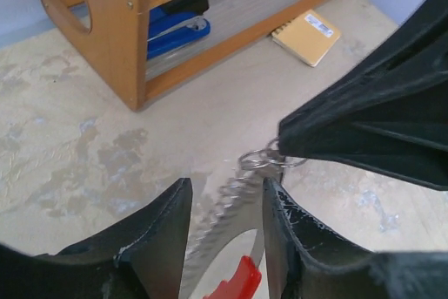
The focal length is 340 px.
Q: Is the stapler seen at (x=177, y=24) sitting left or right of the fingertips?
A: Left
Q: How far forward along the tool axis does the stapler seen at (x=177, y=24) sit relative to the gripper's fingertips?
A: 30.3 centimeters
